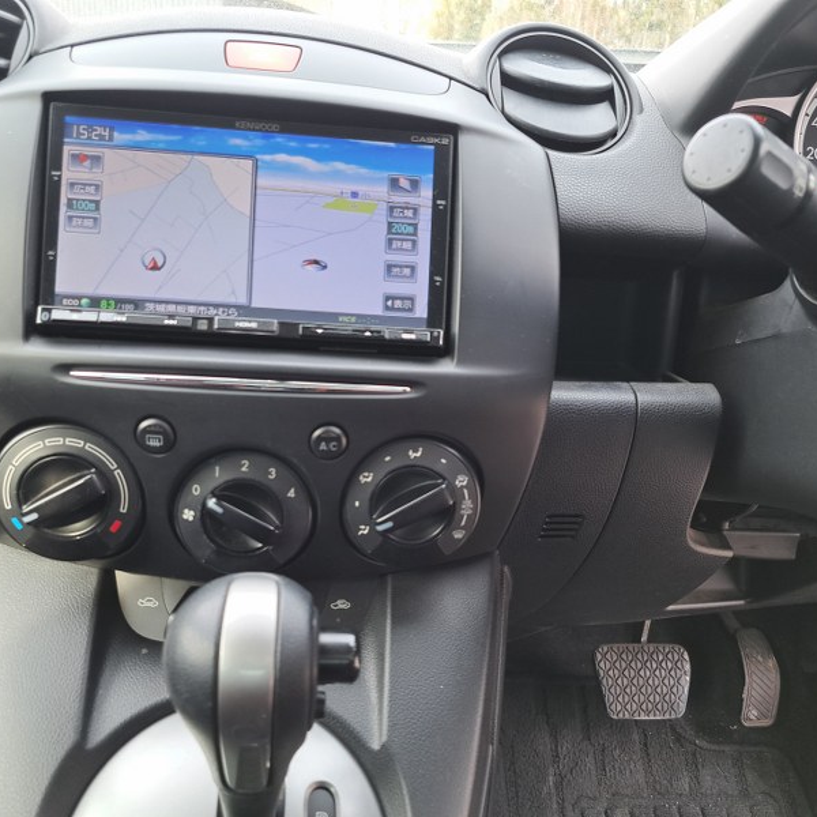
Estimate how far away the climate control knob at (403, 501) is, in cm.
31.8
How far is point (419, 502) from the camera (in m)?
0.305
